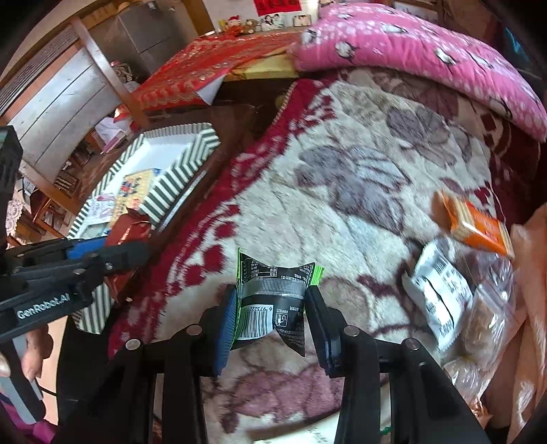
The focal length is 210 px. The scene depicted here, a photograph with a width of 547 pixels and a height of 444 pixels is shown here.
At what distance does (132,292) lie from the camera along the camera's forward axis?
9.00 inches

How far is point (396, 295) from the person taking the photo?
149 mm

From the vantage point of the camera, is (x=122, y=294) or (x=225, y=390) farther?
(x=122, y=294)

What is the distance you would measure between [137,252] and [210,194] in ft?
0.526

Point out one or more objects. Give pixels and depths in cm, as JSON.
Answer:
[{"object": "blanket", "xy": [342, 191], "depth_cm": 19.4}]

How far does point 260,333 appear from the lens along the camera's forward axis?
0.324 ft

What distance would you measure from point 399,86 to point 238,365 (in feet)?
1.514

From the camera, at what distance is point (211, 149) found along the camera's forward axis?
0.279 metres

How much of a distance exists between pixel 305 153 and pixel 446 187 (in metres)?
0.191

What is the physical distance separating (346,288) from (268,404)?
0.118 meters

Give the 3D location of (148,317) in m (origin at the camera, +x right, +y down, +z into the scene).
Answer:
(-0.141, 0.095, 0.202)

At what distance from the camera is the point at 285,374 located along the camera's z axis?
5.52 inches

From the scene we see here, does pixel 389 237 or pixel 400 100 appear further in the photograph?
pixel 400 100

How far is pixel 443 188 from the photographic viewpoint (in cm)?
18.9

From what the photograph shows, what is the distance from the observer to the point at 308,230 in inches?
7.75

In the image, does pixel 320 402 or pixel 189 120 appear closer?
pixel 320 402

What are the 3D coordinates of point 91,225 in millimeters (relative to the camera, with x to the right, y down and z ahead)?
(-287, -17, 247)

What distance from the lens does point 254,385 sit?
5.52 inches
